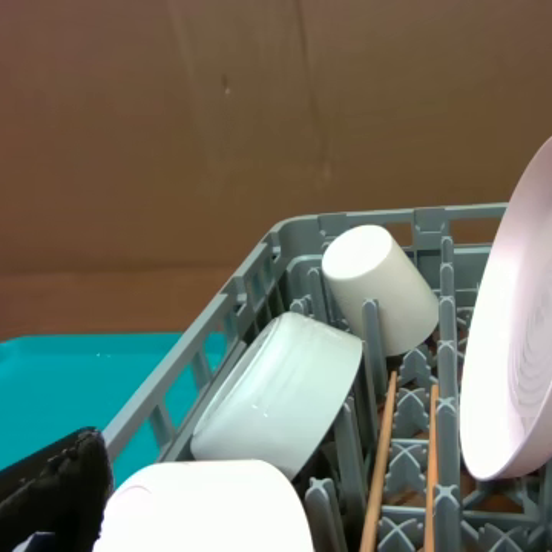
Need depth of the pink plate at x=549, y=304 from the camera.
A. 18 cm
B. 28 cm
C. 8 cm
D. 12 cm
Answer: B. 28 cm
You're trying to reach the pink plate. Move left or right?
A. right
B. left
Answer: A. right
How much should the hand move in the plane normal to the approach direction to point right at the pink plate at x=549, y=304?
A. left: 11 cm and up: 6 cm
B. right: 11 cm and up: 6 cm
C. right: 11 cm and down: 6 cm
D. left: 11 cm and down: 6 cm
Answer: C. right: 11 cm and down: 6 cm
